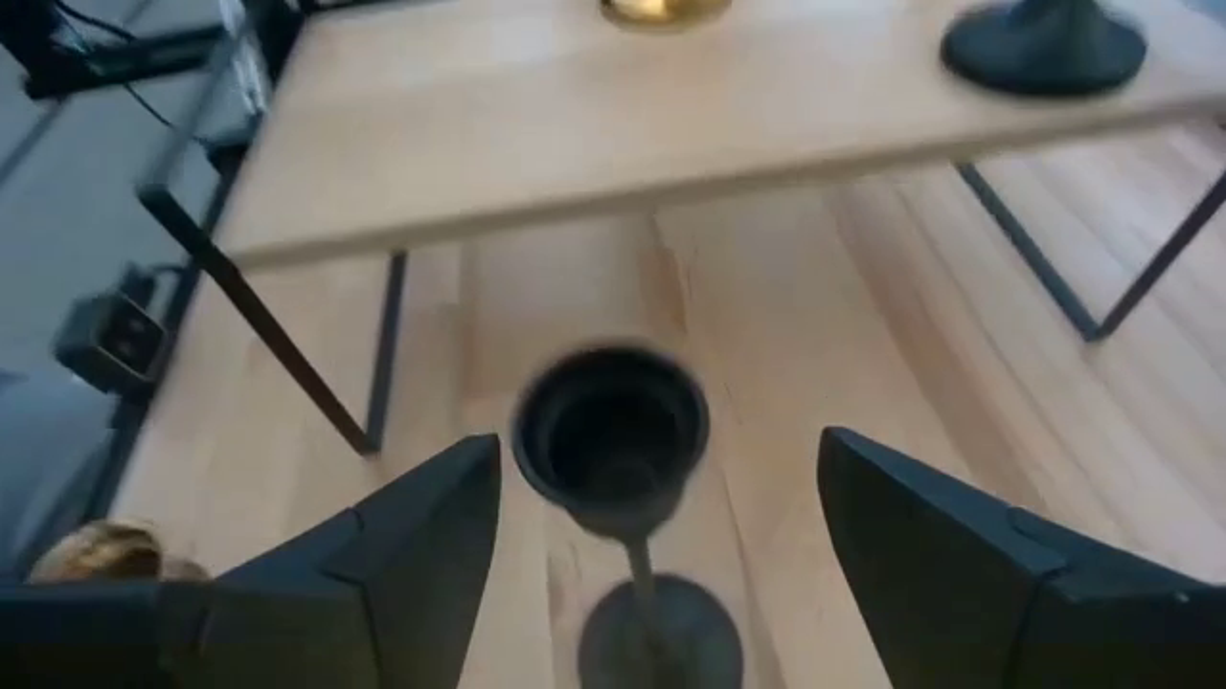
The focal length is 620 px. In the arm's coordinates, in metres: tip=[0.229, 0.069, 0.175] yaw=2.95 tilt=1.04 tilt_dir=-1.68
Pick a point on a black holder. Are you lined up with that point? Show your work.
Black holder: pixel (1048, 48)
Where the gripper would land, going straight down: (667, 452)
Offset right in the image ≈ 0.148 m
Offset up in the image ≈ 0.174 m
Image right, in the arm's axes = (cos(yaw), sin(yaw)) = (cos(2.95), sin(2.95)) = (-0.982, 0.190)
Image up, in the arm's axes = (-sin(yaw), cos(yaw)) = (-0.190, -0.982)
Move = offset right * image right + offset up * image up = 0.148 * (-0.982, 0.190) + 0.174 * (-0.190, -0.982) = (-0.178, -0.143) m
New position = tip + move = (0.229, 0.069) + (-0.178, -0.143) = (0.051, -0.074) m
Length of the move = sqrt((-0.178)^2 + (-0.143)^2) = 0.228 m
Lined up (within 0.02 m)? 0.228 >= 0.02, so no
